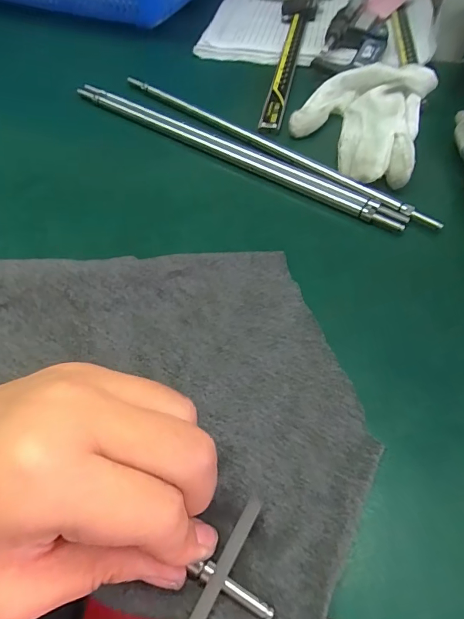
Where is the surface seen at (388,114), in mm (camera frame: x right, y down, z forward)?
(113, -141, 302)

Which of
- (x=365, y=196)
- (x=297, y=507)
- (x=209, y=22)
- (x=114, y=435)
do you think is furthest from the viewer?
(x=209, y=22)

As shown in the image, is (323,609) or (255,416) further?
(255,416)

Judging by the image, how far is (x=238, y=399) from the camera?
0.19 metres

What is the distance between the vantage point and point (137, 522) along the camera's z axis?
11.6 cm

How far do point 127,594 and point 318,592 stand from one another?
0.215 ft

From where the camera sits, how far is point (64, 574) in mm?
129

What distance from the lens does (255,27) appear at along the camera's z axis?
42.5 cm

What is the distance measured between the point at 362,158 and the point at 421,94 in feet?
0.30

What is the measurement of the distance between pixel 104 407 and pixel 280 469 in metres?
0.08

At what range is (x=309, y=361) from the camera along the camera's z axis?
20.1 cm

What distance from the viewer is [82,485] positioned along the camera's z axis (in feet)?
0.36

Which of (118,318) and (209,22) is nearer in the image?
(118,318)

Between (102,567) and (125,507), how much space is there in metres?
0.04

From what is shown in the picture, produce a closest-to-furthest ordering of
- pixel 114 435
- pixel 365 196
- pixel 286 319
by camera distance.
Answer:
pixel 114 435
pixel 286 319
pixel 365 196

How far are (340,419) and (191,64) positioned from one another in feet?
1.20

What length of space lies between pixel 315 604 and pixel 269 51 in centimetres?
41.3

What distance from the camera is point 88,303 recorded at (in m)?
0.21

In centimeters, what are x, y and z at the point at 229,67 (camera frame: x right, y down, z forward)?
(-0.2, -22.8, 39.3)

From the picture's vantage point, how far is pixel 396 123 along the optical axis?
293 millimetres

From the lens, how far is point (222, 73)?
40.1cm

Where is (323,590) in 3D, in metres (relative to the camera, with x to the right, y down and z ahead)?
(0.031, 0.094, 0.140)

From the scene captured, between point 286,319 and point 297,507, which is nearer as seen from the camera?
point 297,507
